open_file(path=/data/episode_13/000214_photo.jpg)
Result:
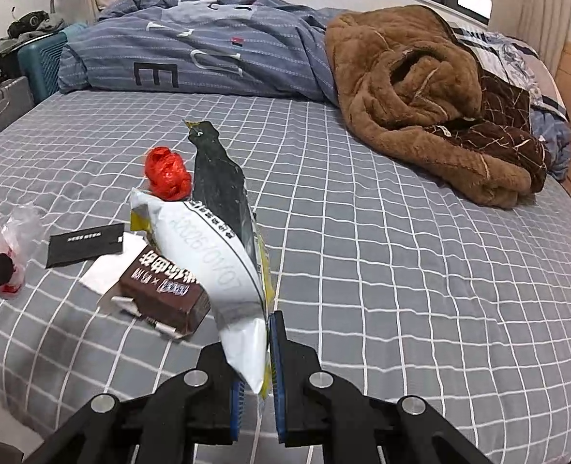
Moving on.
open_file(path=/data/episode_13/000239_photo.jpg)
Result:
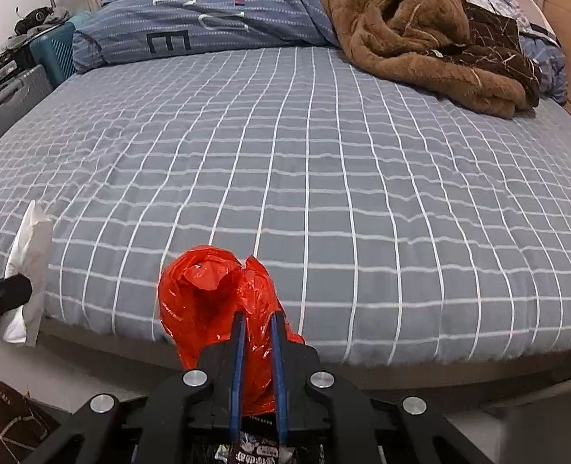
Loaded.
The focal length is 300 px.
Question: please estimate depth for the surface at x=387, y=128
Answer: It's 46.7 centimetres away.

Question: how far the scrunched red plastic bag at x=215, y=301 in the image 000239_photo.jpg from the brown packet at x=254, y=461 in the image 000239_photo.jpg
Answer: ~50.5 centimetres

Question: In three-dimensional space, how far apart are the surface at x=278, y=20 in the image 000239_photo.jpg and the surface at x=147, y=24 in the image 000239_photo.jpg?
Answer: It comes to 43.9 centimetres.

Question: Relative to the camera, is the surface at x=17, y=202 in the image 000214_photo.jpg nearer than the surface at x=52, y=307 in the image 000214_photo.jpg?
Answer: no

